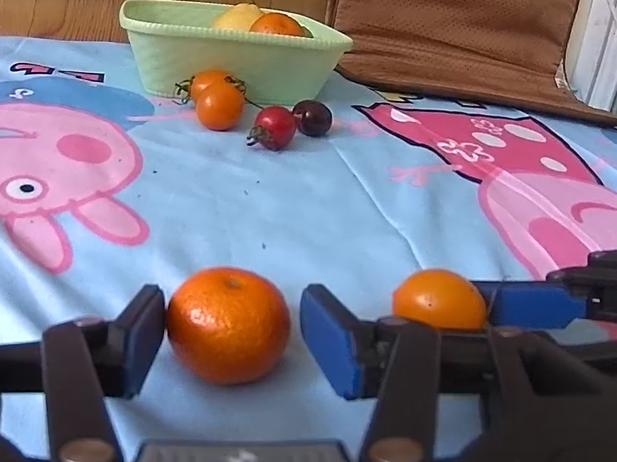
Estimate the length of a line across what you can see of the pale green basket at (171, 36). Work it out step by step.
Real span: about 15.0 cm
Opposite edges: (131, 45), (338, 61)
Span in pixels = sqrt((338 - 131)^2 + (61 - 45)^2) = 208 px
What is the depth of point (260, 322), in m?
0.14
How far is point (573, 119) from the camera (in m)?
0.50
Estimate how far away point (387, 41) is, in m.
0.59
